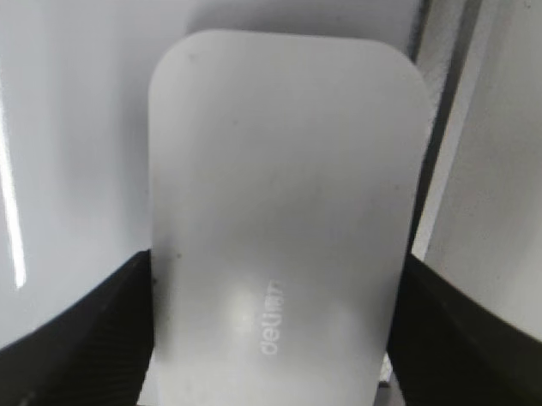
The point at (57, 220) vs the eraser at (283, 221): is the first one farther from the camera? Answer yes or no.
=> Yes.
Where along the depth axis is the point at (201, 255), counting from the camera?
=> 9.9 centimeters.
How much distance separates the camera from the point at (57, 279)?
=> 14.9 centimeters.
